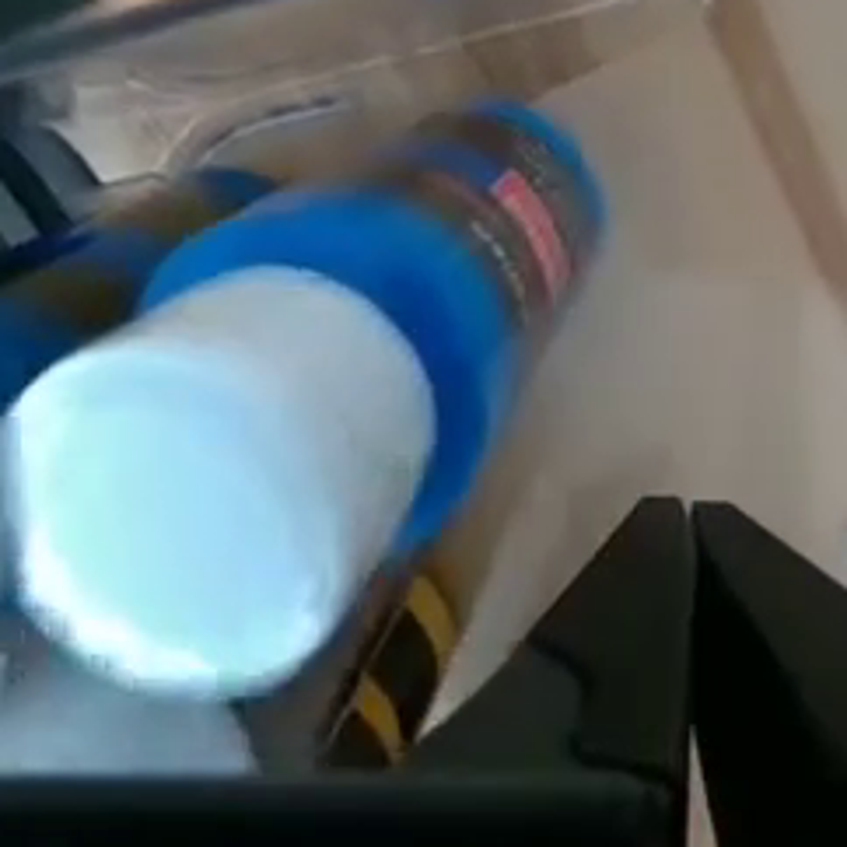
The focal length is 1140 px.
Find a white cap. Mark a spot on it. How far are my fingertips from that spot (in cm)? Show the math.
Where the fingertips would meet: at (690, 543), depth ~ 10.9 cm
White cap: at (218, 446), depth ~ 7.6 cm
Ahead = object depth - fingertip depth = 7.6 - 10.9 = -3.3 cm
Right of the fingertips ~ -3.5 cm
Down from the fingertips ~ -1.2 cm
Total distance = sqrt(ahead**2 + right**2 + down**2) = sqrt((-3.3)**2 + (-3.5)**2 + (-1.2)**2) = 5.0 cm
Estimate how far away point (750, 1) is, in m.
0.16
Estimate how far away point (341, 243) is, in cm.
9.7
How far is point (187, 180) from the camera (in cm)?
15.8
